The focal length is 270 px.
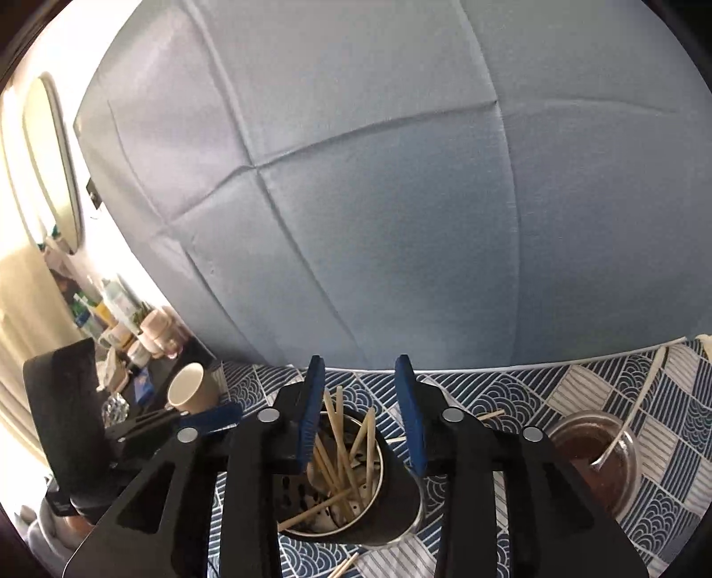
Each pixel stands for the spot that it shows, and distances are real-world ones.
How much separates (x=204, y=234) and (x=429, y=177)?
0.877ft

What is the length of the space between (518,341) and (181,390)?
0.56 metres

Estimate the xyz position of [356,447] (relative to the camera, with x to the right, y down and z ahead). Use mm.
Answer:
(1, 110, 177)

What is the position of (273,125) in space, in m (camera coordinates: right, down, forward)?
(-0.067, -0.141, 0.187)

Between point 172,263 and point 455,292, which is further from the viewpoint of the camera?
point 172,263

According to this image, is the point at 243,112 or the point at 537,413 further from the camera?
the point at 537,413

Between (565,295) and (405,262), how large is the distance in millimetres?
170

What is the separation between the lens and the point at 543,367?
294 millimetres

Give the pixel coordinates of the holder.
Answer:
[356,498]

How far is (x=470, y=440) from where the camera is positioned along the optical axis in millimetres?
67

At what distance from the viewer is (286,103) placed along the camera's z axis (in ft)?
0.56

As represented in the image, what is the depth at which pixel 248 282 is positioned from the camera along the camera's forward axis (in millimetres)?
334

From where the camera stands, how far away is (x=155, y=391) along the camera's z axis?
1.397ft

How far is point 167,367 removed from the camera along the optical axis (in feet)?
1.56

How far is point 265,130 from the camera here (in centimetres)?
19.2

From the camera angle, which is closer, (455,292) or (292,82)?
(292,82)

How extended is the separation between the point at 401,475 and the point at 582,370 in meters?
0.28

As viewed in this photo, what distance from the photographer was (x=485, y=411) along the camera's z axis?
0.29m
